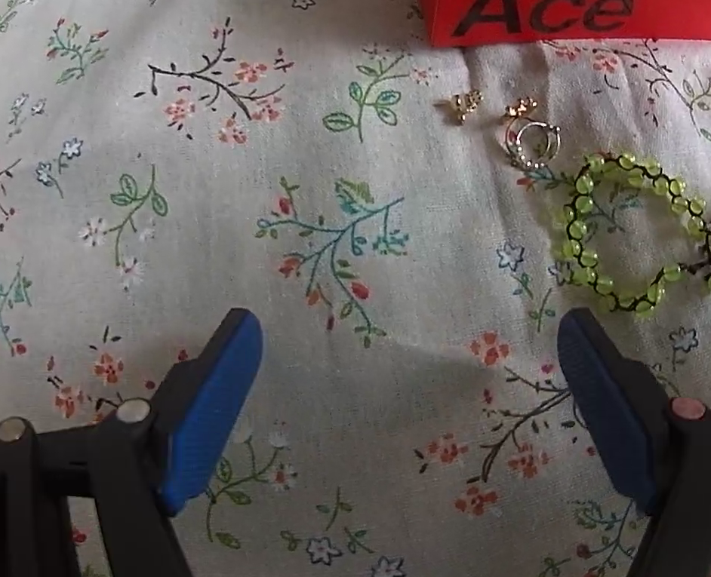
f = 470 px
Check which of pixel [354, 308] and pixel [226, 354] is farther from the camera. Pixel [354, 308]
Give the depth of pixel [483, 532] relative to the camera. ~11.4 centimeters
Estimate the distance from the camera to pixel [598, 197]. ~13.4 centimeters
Estimate how far from the lens pixel [497, 307] is. ~13.3 centimeters
